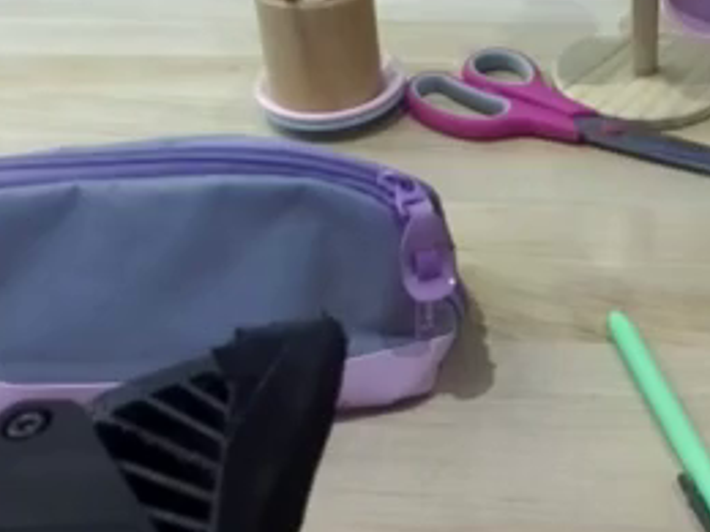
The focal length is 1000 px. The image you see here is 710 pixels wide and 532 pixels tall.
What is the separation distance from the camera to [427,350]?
369 mm

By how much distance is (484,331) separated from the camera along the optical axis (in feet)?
1.331

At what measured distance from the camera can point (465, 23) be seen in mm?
611

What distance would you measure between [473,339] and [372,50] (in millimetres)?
187

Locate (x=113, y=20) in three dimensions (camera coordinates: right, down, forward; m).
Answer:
(-0.147, -0.154, 0.670)

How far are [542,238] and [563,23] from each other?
0.683 feet

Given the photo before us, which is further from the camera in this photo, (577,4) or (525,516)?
(577,4)

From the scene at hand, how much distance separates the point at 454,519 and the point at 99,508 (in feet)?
0.739

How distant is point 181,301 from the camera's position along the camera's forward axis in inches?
14.14

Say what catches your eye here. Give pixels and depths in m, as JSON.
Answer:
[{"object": "green pen", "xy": [694, 462], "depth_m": 0.328}, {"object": "lavender pouch", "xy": [137, 287], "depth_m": 0.358}]

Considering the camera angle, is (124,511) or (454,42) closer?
(124,511)

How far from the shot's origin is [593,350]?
0.387m

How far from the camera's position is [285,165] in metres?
0.348

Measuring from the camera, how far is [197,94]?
58.5 centimetres

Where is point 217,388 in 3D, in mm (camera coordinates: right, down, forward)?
(-20, 19, 162)

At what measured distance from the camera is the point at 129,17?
0.671m

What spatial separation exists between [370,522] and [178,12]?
1.394ft

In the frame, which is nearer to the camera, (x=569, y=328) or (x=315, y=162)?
(x=315, y=162)
